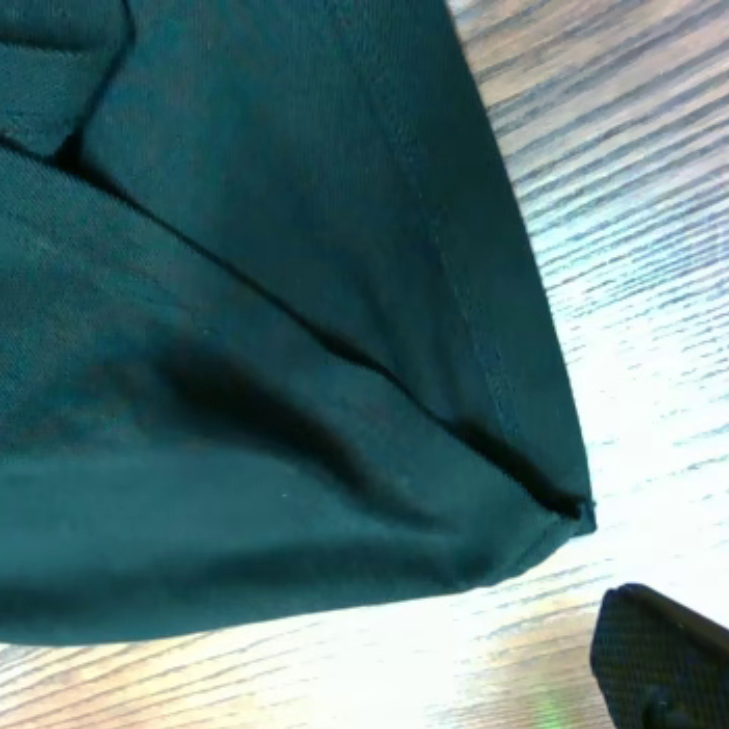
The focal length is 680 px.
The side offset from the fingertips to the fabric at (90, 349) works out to 5 cm left.
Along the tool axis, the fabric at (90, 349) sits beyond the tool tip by 10 cm.
